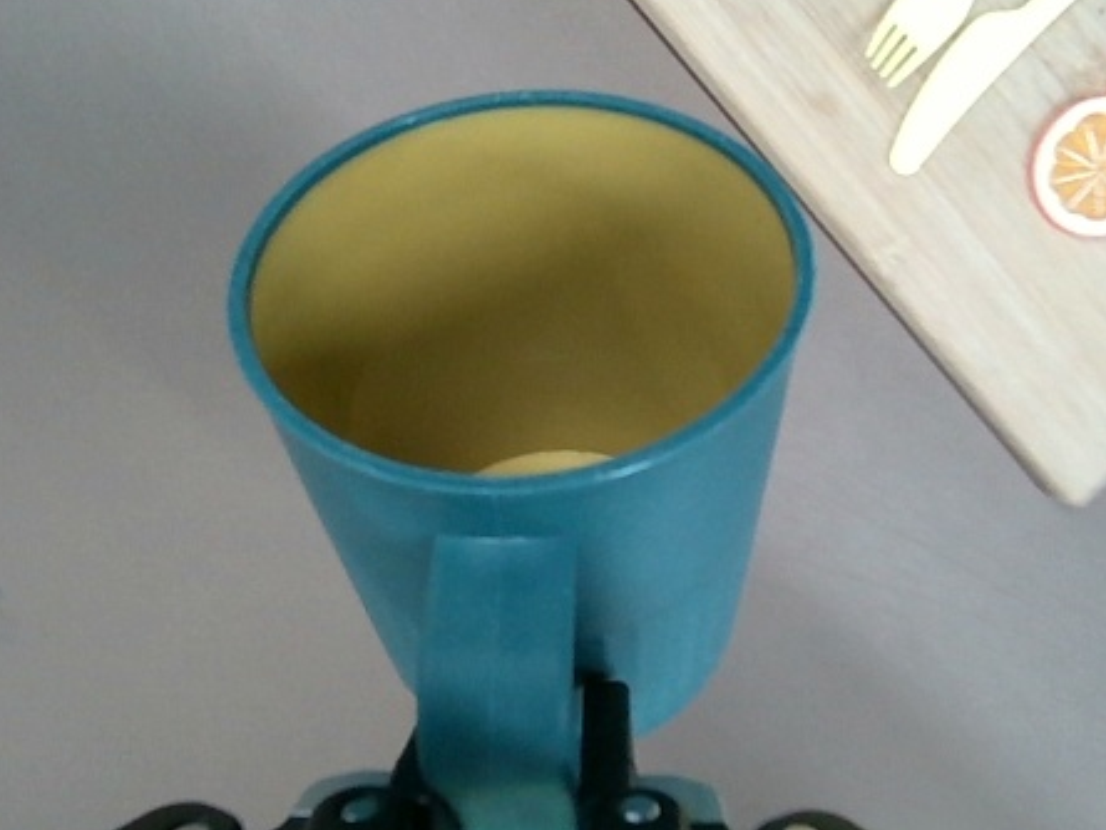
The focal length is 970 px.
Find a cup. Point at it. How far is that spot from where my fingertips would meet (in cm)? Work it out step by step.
Where the fingertips would meet: at (526, 774), depth: about 16.4 cm
Cup: at (520, 306), depth: about 18.2 cm
Ahead = object depth - fingertip depth = 18.2 - 16.4 = 1.8 cm
Right of the fingertips: about -0.2 cm
Down from the fingertips: about -8.2 cm
Straight-line distance = sqrt(ahead^2 + right^2 + down^2) = sqrt(1.8^2 + (-0.2)^2 + (-8.2)^2) = 8.4 cm
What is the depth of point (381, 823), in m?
0.114
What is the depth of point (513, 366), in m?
0.193
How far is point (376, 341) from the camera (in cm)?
17.0
